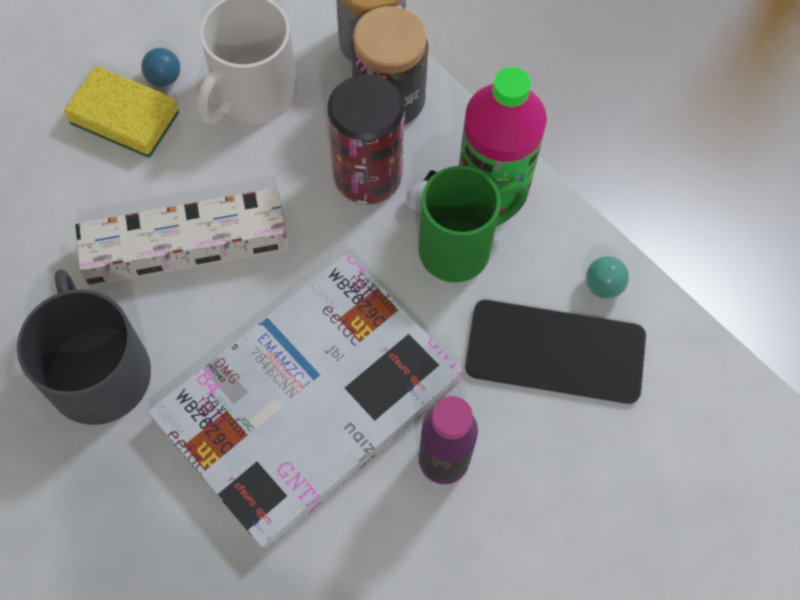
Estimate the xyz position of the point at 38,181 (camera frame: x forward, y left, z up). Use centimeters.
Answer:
(102.5, 34.3, 11.2)

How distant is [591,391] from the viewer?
0.941 metres

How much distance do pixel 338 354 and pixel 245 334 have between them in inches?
3.27

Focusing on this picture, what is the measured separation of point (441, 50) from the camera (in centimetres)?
217.2

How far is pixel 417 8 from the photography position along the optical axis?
2212mm

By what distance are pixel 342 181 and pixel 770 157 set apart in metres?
1.344

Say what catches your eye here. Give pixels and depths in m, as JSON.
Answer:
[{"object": "ball", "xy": [160, 67], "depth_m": 1.037}]

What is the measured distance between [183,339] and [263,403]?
10.6cm

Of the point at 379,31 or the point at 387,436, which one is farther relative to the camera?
the point at 379,31

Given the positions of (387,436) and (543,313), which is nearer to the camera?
(387,436)

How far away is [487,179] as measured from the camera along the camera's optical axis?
0.921 meters

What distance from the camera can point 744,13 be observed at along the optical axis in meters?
2.218

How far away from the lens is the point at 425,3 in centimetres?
221.7

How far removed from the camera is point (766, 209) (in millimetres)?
2040

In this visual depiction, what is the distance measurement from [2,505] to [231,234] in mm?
300

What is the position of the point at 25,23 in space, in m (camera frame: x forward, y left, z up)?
(1.096, 0.380, 0.280)

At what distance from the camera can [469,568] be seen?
2.916ft

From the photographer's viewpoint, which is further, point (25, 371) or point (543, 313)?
point (543, 313)
